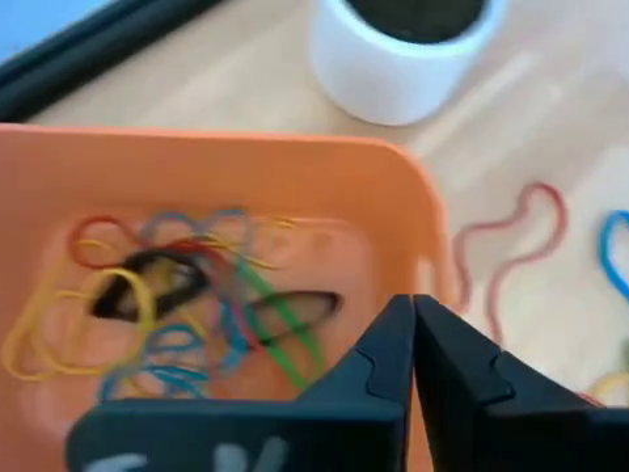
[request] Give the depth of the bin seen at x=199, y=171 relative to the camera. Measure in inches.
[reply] 7.8in
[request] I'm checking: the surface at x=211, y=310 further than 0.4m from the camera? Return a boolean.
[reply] false
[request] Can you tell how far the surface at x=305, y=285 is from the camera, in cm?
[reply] 24.0cm
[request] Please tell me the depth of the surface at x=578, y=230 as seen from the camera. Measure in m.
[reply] 0.261m
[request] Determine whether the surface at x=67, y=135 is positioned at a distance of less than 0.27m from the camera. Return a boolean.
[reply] true
